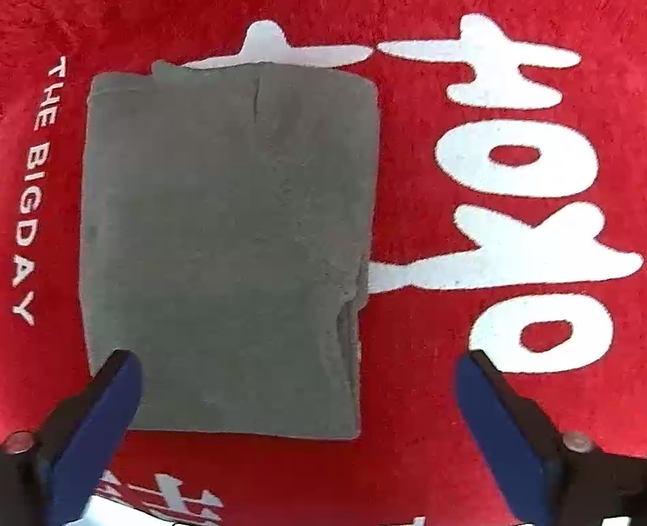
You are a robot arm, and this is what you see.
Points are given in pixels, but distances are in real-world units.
The direct distance between the spot at [107, 152] and the spot at [574, 386] works out to 41.7 cm.
The spot at [117, 493] has a depth from the camera of 35.0 cm.
From the viewpoint of this photo, the spot at [162, 277] is 27.1 cm away.
The estimated depth of the spot at [367, 356] from the camera is 29.9 cm.
The spot at [58, 40] lies at roughly 34.9 cm from the camera.
The camera sees the spot at [574, 386] at a depth of 27.7 cm.
The spot at [107, 152] is at a depth of 29.7 cm.
